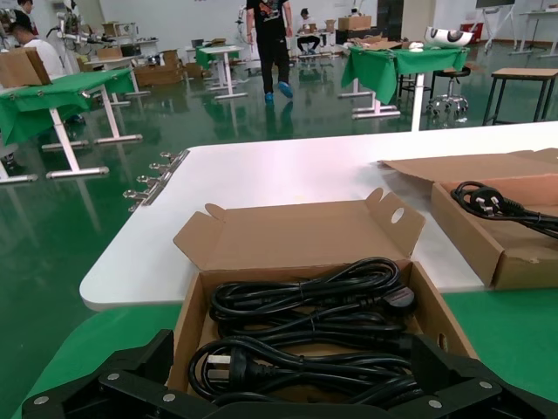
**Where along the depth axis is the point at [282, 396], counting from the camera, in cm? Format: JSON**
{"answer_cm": 28.7}

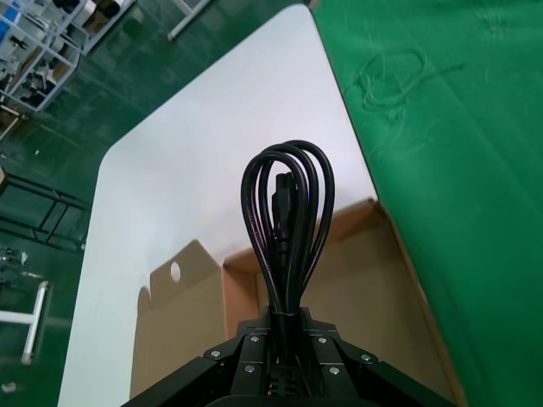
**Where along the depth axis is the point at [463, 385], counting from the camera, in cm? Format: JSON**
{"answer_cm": 25.2}

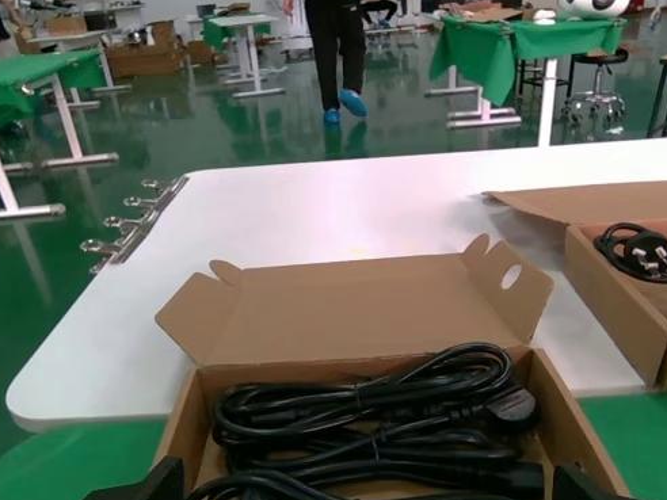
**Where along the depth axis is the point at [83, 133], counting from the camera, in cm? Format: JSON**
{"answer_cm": 444.8}

